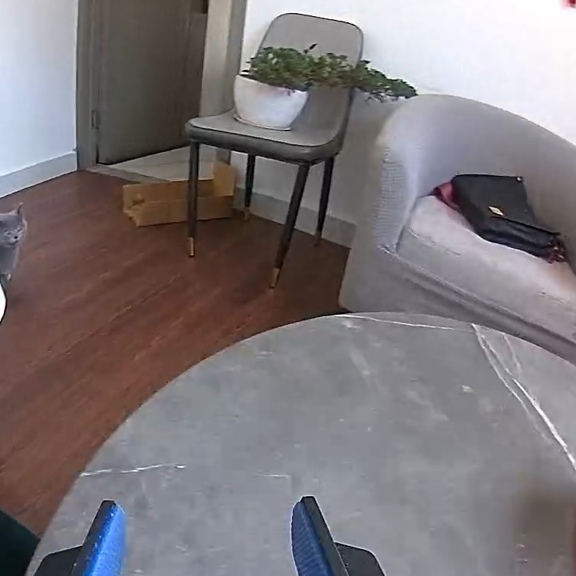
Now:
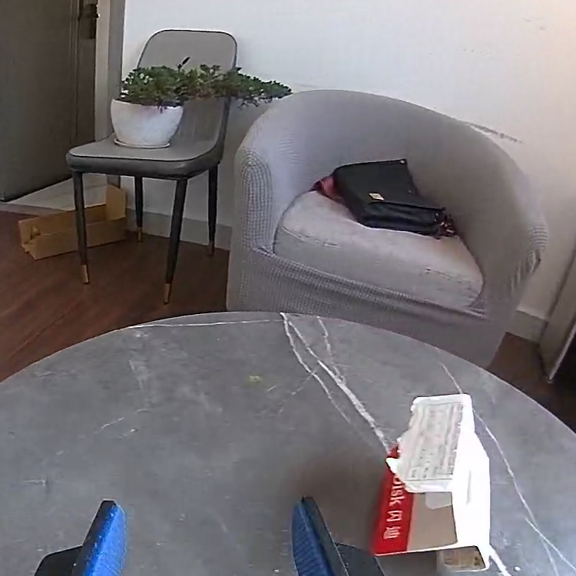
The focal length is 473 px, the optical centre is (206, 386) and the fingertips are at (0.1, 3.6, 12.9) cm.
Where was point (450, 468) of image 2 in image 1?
out of view
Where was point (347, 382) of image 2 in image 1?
[540, 404]
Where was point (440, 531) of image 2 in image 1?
out of view
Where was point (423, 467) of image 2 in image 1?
out of view
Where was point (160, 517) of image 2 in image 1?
[411, 524]
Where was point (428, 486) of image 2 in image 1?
out of view
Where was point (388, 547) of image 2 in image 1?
out of view
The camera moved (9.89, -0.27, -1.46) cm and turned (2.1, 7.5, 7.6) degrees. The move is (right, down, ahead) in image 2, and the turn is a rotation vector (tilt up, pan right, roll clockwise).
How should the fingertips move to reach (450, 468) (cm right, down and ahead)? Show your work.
In image 1: out of view, so can't triangulate
Estimated depth ~ 18.0 cm
Right of the camera ~ 10.4 cm
Down from the camera ~ 3.5 cm
From the fingertips = (right, down, depth) - fingertips = (10.4, 3.5, 18.0) - (0.1, 3.6, 12.9) = (10.3, -0.1, 5.1) cm
Would closing now pinch that exact spot? no
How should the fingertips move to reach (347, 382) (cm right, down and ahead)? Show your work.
In image 1: (540, 404)
Lens distortion: too large to triangulate
Estimated depth ~ 31.1 cm
Right of the camera ~ 9.5 cm
Down from the camera ~ -0.2 cm
From the fingertips = (right, down, depth) - fingertips = (9.5, -0.2, 31.1) - (0.1, 3.6, 12.9) = (9.4, -3.8, 18.2) cm
Would closing now pinch that exact spot? no
